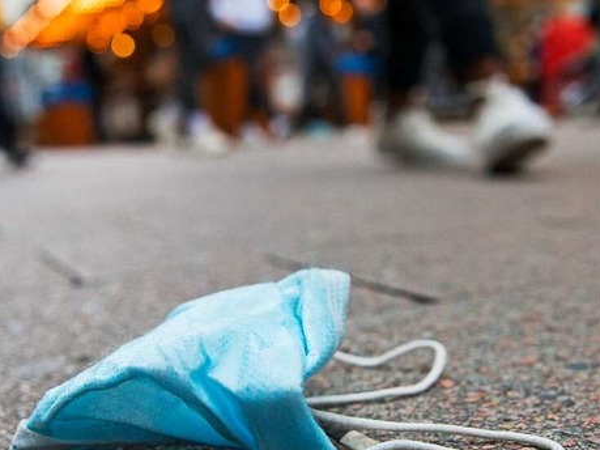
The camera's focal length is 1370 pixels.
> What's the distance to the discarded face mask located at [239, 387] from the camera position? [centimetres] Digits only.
41.1
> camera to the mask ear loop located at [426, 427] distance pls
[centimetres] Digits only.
43.7
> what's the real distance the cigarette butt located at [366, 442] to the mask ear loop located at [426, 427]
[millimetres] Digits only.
20
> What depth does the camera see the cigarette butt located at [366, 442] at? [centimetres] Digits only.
44.3
